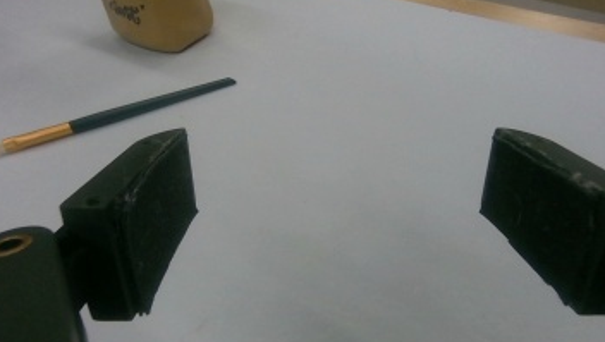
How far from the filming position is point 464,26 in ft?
1.116

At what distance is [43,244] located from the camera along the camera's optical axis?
6.5 cm

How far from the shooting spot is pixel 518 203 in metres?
0.089

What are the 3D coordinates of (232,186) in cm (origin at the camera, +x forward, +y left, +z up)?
(20.4, 3.8, -0.8)

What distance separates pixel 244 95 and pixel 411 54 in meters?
0.143

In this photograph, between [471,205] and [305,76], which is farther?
[305,76]

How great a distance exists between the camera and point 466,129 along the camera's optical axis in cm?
23.5

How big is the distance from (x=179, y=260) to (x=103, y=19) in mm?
281

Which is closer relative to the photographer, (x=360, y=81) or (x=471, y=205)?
(x=471, y=205)

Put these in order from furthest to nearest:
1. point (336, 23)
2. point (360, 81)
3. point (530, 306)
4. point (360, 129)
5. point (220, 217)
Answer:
point (336, 23) > point (360, 81) > point (360, 129) > point (220, 217) > point (530, 306)

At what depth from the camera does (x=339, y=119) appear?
243 mm

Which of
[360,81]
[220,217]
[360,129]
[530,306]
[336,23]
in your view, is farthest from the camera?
[336,23]

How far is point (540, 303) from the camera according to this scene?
0.156m

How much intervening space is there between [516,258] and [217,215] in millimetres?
144

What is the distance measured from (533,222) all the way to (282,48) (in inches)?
10.27

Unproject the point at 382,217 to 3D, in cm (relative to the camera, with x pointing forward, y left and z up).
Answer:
(18.8, -4.0, -2.3)

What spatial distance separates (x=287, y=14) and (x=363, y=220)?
0.815 feet

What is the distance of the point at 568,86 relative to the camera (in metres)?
0.269

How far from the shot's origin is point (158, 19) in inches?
11.03

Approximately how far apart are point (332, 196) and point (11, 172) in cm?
17.9

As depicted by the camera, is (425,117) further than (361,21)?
No

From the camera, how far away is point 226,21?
0.344 meters

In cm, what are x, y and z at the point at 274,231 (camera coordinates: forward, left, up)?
(18.4, 1.4, -2.9)
